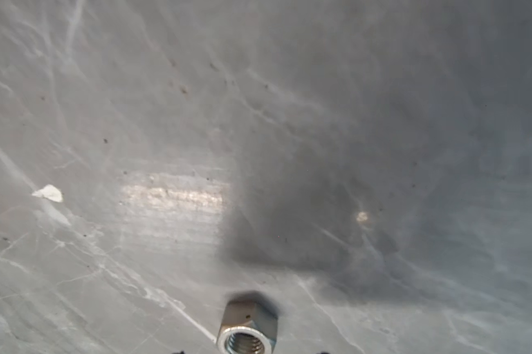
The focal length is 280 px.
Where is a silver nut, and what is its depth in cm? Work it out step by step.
Position in the image: (246, 341)
Endpoints: (221, 323), (276, 337)
Apparent size = sqrt((276 - 221)^2 + (337 - 323)^2) = 57 px
Physical size ≈ 2.3 cm
Depth = focal length * physical size / apparent size = 280 * 2.3 / 57 = 11.3 cm
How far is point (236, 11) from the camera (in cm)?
7.5
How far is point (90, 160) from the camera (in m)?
0.102
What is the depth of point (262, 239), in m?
0.104
